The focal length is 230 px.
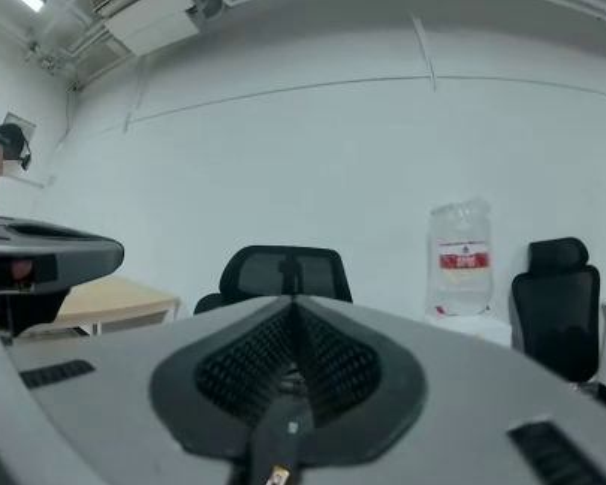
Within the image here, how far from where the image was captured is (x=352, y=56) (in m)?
1.102

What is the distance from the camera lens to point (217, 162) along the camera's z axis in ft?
4.204

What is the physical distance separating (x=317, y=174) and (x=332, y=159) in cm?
11.3

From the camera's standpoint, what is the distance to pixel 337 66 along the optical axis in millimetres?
1124

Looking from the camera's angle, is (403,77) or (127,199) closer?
(403,77)

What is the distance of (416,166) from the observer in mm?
1013

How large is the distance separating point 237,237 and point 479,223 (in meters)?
1.131

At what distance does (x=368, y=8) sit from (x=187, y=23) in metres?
1.448

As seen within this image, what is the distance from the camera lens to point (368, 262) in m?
1.060

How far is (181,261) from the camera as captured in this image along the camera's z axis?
1308mm

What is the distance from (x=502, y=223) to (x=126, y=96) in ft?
10.376

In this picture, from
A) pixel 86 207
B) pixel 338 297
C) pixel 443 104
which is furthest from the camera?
pixel 86 207

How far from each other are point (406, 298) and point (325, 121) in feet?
3.261

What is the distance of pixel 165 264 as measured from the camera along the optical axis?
133.8 cm

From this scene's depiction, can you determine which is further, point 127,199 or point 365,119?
point 127,199

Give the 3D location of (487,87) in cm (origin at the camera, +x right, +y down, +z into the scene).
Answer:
(109.4, -82.0, 90.5)

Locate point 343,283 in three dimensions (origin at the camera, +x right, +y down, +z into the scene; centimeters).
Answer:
(9.4, 9.8, 54.1)

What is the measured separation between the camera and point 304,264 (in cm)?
61.0

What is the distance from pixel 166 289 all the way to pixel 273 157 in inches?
41.53

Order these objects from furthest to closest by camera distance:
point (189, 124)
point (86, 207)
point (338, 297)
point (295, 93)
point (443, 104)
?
point (86, 207) > point (189, 124) > point (295, 93) > point (443, 104) > point (338, 297)

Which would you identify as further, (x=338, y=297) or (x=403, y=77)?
(x=403, y=77)

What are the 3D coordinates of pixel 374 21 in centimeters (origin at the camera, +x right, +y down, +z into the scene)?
(53.3, -148.5, 106.6)

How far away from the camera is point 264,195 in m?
1.198
